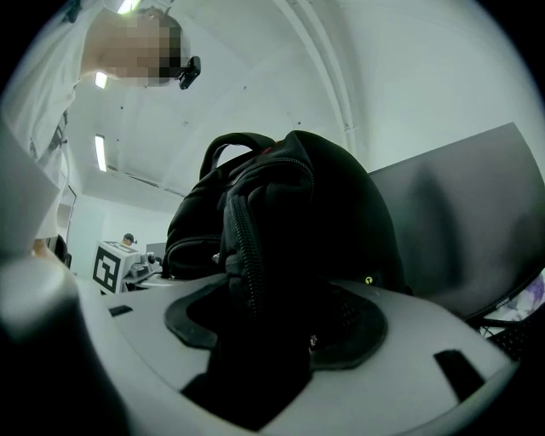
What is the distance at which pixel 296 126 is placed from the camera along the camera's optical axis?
2.167 meters

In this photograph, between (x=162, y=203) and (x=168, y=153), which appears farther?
(x=162, y=203)

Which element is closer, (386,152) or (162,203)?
(386,152)

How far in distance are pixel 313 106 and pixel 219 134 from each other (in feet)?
5.982

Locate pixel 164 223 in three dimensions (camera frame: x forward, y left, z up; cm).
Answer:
(328.1, 333.1, -24.0)

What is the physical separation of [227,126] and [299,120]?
1.328 m

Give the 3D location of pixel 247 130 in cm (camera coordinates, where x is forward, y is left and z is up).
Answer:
(218.8, 48.9, 163.8)

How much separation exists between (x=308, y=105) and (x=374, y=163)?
1.584 metres

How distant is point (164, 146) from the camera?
2.061m

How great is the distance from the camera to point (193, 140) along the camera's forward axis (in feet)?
7.074

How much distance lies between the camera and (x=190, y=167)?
2854mm

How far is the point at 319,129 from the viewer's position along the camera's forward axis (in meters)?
2.227

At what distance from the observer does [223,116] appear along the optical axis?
71.44 inches

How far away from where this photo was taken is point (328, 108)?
1.775 m

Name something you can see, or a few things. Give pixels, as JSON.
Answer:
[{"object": "backpack", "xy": [298, 214]}]

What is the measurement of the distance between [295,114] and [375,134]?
4.528 ft

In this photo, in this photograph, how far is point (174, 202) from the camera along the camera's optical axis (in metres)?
3.690

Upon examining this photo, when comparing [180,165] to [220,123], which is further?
[180,165]
